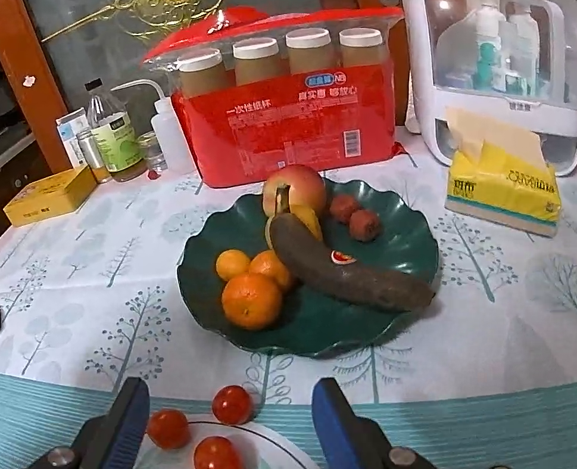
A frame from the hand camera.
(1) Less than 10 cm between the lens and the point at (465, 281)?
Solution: No.
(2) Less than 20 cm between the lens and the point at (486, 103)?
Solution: No.
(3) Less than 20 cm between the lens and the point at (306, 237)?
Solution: No.
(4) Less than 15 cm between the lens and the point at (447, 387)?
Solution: No.
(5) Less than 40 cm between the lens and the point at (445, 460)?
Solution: Yes.
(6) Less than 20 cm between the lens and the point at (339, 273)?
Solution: No.
